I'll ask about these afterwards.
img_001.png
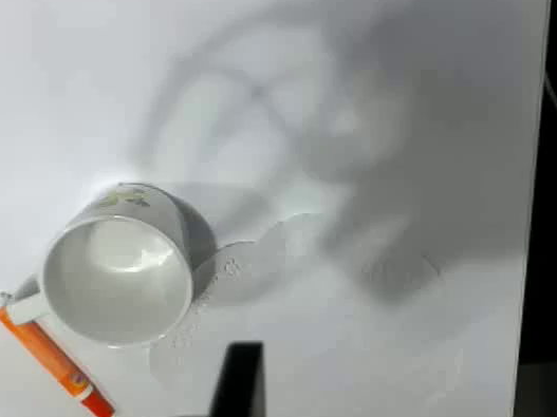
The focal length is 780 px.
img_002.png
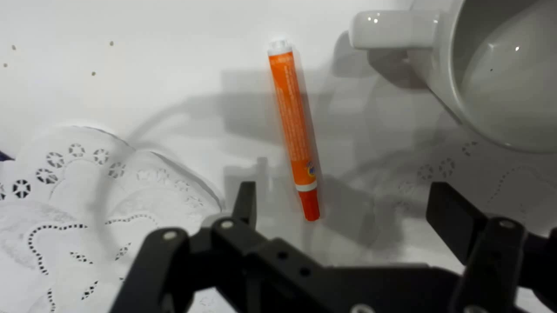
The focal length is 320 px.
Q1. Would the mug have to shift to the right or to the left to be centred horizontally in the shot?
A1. Left

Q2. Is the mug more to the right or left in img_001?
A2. Left

